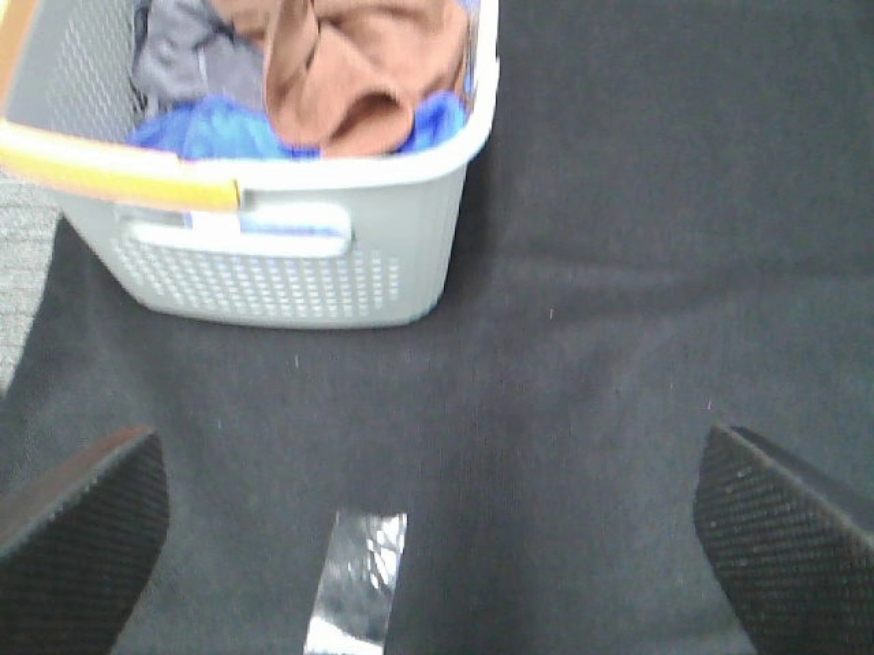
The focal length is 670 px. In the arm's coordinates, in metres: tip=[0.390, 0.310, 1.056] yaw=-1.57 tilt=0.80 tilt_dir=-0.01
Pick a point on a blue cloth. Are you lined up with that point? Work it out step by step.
Blue cloth: pixel (213, 128)
Spot straight below the gripper: (415, 575)
Offset right in the picture ≈ -0.148 m
Offset up in the picture ≈ 0.289 m
Picture right, in the arm's axes = (cos(yaw), sin(yaw)) = (cos(-1.57), sin(-1.57)) = (0.001, -1.000)
Picture up, in the arm's axes = (-sin(yaw), cos(yaw)) = (1.000, 0.001)
Move = offset right · picture right + offset up · picture up = -0.148 · (0.001, -1.000) + 0.289 · (1.000, 0.001) = (0.289, 0.148) m
Goal = tip + move = (0.390, 0.310) + (0.289, 0.148) = (0.679, 0.458) m
Distance to move = √(0.289² + 0.148²) = 0.325 m
Lined up (within 0.02 m)? 0.325 ≥ 0.02, so no
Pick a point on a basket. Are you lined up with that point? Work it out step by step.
Basket: pixel (357, 258)
Spot straight below the gripper: (415, 575)
Offset right in the picture ≈ -0.037 m
Offset up in the picture ≈ 0.162 m
Picture right, in the arm's axes = (cos(yaw), sin(yaw)) = (cos(-1.57), sin(-1.57)) = (0.001, -1.000)
Picture up, in the arm's axes = (-sin(yaw), cos(yaw)) = (1.000, 0.001)
Move = offset right · picture right + offset up · picture up = -0.037 · (0.001, -1.000) + 0.162 · (1.000, 0.001) = (0.162, 0.037) m
Goal = tip + move = (0.390, 0.310) + (0.162, 0.037) = (0.552, 0.347) m
Distance to move = √(0.162² + 0.037²) = 0.166 m
Lined up (within 0.02 m)? 0.166 ≥ 0.02, so no
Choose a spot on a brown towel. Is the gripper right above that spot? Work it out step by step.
Brown towel: pixel (350, 64)
Spot straight below the gripper: (415, 575)
Offset right in the picture ≈ -0.051 m
Offset up in the picture ≈ 0.325 m
Picture right, in the arm's axes = (cos(yaw), sin(yaw)) = (cos(-1.57), sin(-1.57)) = (0.001, -1.000)
Picture up, in the arm's axes = (-sin(yaw), cos(yaw)) = (1.000, 0.001)
Move = offset right · picture right + offset up · picture up = -0.051 · (0.001, -1.000) + 0.325 · (1.000, 0.001) = (0.325, 0.051) m
Goal = tip + move = (0.390, 0.310) + (0.325, 0.051) = (0.715, 0.361) m
Distance to move = √(0.325² + 0.051²) = 0.329 m
Lined up (within 0.02 m)? 0.329 ≥ 0.02, so no
